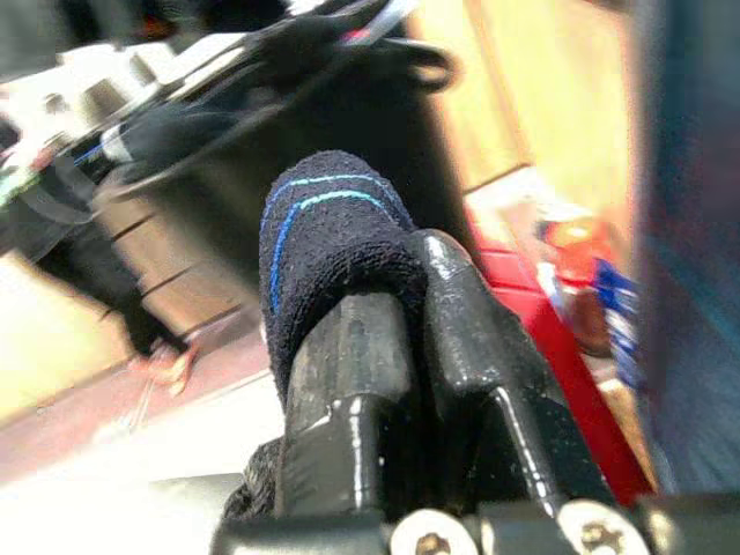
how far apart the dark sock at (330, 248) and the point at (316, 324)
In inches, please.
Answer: 0.4 inches
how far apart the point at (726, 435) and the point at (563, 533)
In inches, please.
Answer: 11.8 inches
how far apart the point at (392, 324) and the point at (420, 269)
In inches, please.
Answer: 0.4 inches
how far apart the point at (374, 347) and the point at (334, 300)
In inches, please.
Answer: 0.4 inches
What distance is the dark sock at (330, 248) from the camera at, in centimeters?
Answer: 6.5 centimeters
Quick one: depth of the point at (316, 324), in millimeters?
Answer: 62 millimeters
